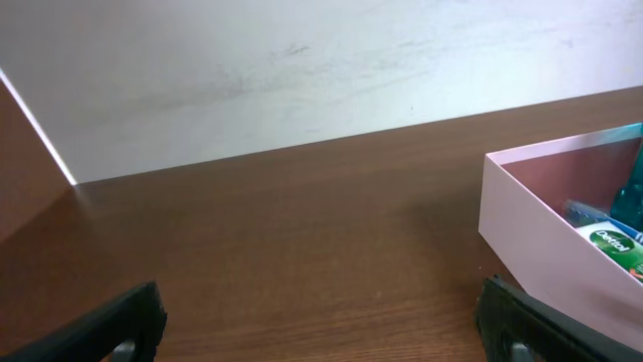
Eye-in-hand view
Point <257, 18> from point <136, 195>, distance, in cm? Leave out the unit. 37.3
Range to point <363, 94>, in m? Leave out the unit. 0.587
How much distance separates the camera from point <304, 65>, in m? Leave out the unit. 0.563
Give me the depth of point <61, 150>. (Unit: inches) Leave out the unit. 25.3
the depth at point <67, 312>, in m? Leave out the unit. 0.354
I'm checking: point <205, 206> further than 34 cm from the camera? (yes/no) yes
